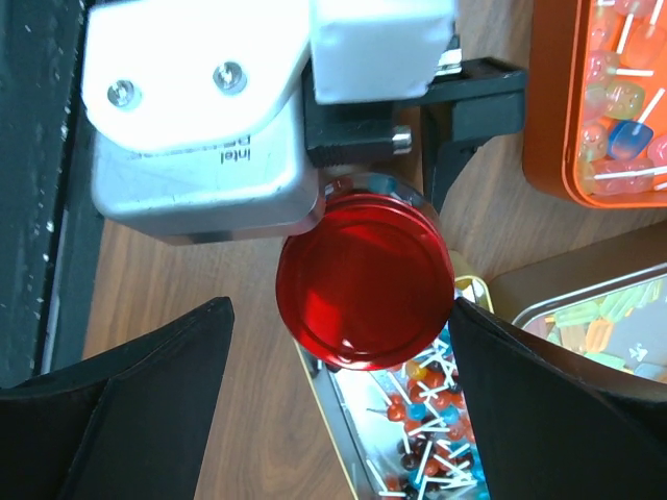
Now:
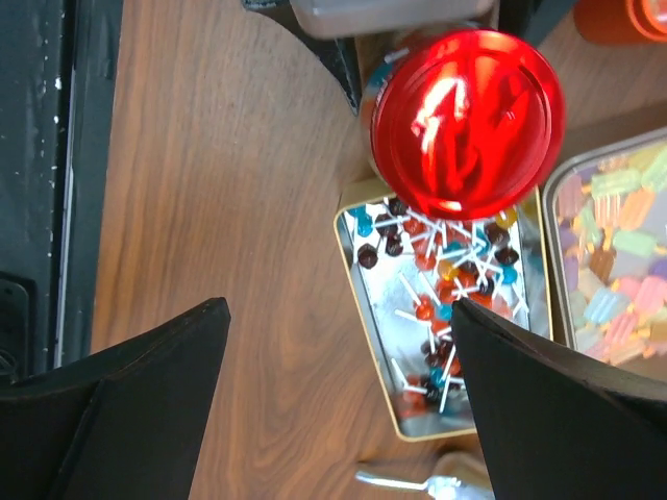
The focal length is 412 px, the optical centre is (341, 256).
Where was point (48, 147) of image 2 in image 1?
[36, 282]
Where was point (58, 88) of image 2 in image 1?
[50, 230]
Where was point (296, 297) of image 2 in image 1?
[276, 420]
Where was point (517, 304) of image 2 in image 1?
hidden
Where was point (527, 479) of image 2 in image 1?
on the gripper
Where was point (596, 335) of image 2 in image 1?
hidden
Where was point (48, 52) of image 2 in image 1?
[43, 201]
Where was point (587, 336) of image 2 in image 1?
hidden
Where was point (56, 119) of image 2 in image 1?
[46, 257]
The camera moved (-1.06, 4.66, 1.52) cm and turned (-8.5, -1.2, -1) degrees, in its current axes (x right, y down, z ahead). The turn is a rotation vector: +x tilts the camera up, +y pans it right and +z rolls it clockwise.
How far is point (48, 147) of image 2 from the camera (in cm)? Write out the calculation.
Match in image 1: (36, 282)
Lens distortion: small
Corrected for the turn = (36, 282) rotated by (8.5, 1.2, 1) degrees = (49, 216)
Disparity in y = 216 - 147 = 69 px
Pixels from centre = 216 - 256 = -40 px
Depth = (focal length * move down - pixels from centre * move ahead) / disparity = (412 * 4.66 - (-40) * 1.52) / 69 = (1919.92 - (-60.8)) / 69 = 1980.72 / 69 = 28.7 cm
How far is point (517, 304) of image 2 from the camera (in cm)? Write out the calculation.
Match in image 1: hidden, so can't triangulate
Depth ~ 29.8 cm
